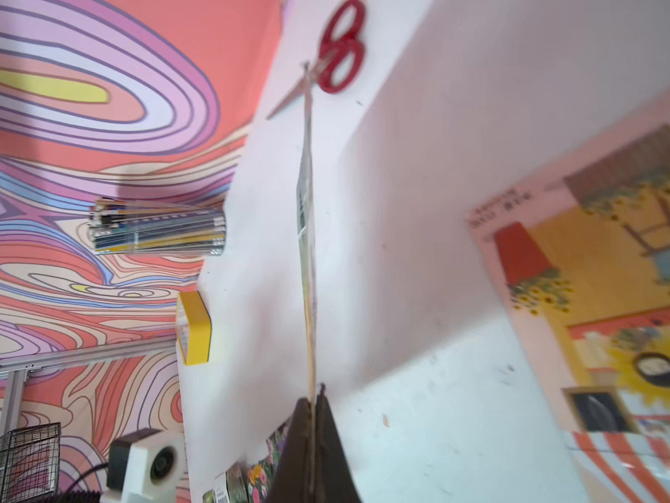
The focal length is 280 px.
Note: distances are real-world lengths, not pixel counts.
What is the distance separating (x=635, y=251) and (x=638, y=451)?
2.74 inches

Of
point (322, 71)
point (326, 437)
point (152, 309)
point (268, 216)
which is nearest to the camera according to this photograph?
point (326, 437)

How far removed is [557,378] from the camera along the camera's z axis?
5.23 inches

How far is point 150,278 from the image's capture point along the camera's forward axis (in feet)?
2.137

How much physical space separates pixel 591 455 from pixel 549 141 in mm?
126

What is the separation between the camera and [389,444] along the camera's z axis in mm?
206

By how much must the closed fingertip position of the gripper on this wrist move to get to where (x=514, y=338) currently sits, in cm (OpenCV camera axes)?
(9.4, -1.0, 5.1)

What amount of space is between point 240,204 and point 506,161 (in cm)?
37.5

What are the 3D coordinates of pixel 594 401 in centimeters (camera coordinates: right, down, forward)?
(10.6, 5.7, 12.3)

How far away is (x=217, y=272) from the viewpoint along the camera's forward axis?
0.536 meters

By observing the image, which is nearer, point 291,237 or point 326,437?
point 326,437

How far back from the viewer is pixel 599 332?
122 millimetres

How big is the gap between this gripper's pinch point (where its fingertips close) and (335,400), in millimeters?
175

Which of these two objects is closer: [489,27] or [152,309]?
[489,27]

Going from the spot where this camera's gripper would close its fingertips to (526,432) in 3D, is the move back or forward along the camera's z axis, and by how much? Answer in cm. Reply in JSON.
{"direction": "forward", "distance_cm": 4.7}

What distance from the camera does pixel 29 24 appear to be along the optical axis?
27.5 cm

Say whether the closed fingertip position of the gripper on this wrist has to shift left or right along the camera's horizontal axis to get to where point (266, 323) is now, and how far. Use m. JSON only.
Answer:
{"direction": "left", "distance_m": 0.086}

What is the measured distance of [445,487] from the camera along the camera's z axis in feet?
0.570

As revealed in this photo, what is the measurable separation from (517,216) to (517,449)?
0.349 feet

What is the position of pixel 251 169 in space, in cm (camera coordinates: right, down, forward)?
(-12.6, -11.3, 40.9)

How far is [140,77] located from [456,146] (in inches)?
15.74

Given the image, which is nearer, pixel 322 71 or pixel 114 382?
pixel 322 71

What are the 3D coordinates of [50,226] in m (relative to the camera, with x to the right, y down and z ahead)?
(-0.501, -0.040, 0.458)

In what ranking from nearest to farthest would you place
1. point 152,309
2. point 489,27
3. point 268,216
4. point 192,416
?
point 489,27 < point 268,216 < point 192,416 < point 152,309

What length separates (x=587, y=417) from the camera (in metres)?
0.125

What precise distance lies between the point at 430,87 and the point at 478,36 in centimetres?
3.2

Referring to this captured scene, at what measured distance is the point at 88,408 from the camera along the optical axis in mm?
721
